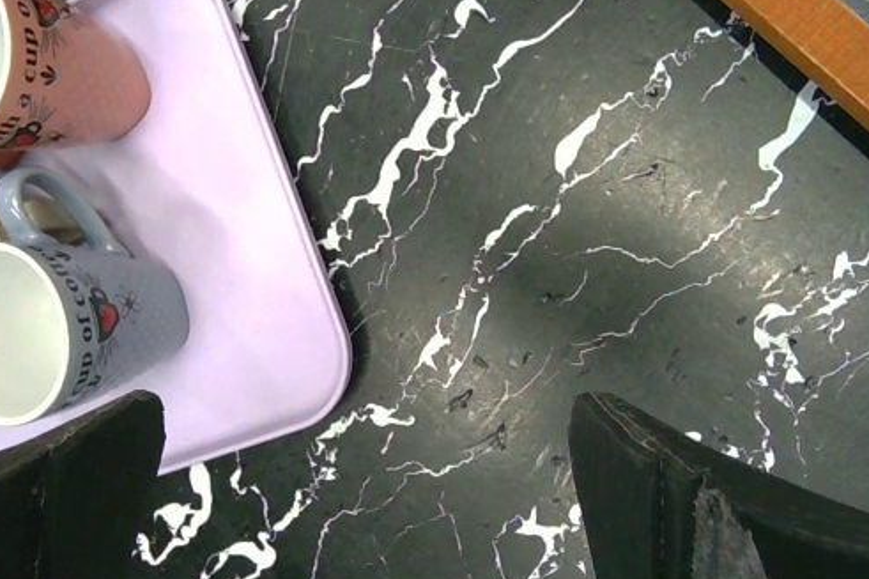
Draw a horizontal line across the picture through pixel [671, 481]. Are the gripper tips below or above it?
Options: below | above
above
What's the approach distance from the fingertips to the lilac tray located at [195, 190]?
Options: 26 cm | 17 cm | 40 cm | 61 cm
17 cm
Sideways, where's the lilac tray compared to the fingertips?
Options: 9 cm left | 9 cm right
9 cm left
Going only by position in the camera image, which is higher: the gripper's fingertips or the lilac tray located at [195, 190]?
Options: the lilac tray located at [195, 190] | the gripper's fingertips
the lilac tray located at [195, 190]
